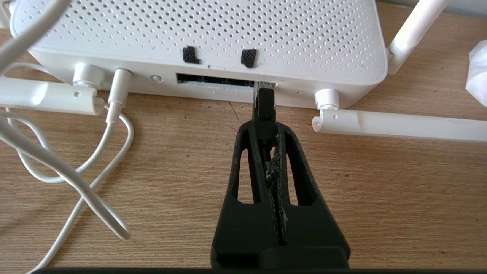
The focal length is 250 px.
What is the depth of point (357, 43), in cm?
16.0
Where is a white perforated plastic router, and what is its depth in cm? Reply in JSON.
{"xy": [315, 37], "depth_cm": 15.5}
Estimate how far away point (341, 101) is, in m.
0.170
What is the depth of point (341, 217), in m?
0.160
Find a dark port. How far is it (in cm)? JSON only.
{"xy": [185, 78], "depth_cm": 15.4}
